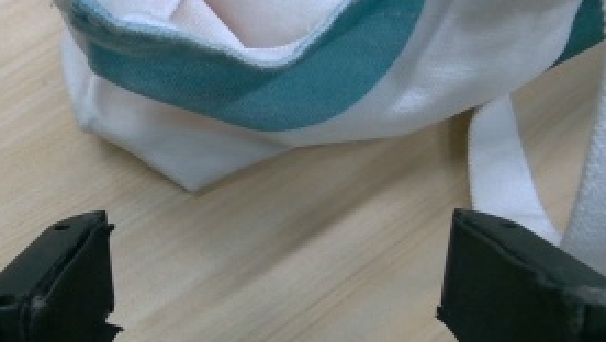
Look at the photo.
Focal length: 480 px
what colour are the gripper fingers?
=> black
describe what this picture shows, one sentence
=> A white and teal fabric item with a strap, likely a bag, lies on a light wood-grain surface, with two dark gripper fingers open at the bottom corners.
How far are point <571, 180> and the bag at pixel <304, 40> from each other?
=> 13.1 cm
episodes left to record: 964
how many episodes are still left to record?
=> There are 964 episodes left to record.
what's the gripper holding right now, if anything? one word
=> nothing
I'd like the distance from the camera to point <501, 207>.
=> 18.2 cm
Which sits closer to the camera, the bag at pixel <304, 40> or point <567, 176>, in this frame?
=> the bag at pixel <304, 40>
